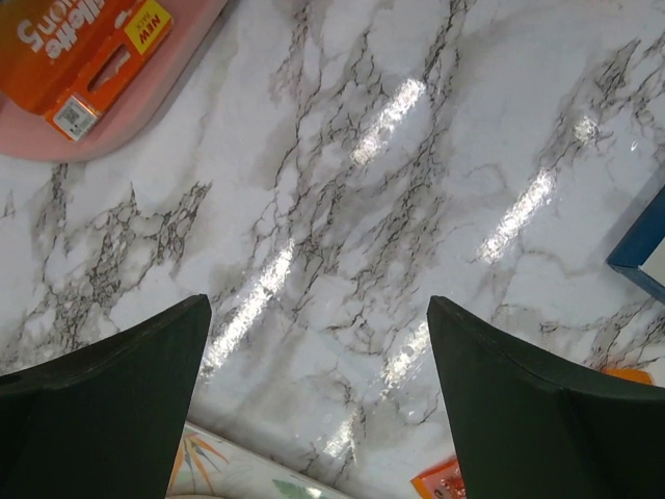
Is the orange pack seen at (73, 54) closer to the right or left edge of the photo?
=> left
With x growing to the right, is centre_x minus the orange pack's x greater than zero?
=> yes
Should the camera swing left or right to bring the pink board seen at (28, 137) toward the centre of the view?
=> left
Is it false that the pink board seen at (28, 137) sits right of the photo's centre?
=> yes
